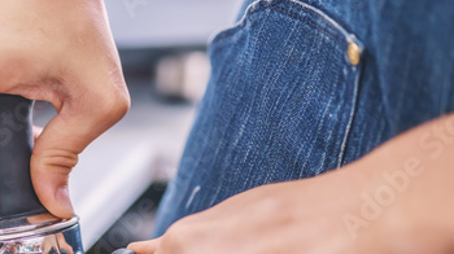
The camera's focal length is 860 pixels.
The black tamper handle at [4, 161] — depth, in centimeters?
The depth is 44.6 cm.
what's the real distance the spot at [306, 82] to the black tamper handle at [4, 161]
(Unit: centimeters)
It comes to 16.4 cm.
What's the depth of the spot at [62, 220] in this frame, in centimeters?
Looks like 46.0 cm.
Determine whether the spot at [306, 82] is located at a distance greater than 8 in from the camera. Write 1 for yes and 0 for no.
1
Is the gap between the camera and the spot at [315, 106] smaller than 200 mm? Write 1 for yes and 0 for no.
0
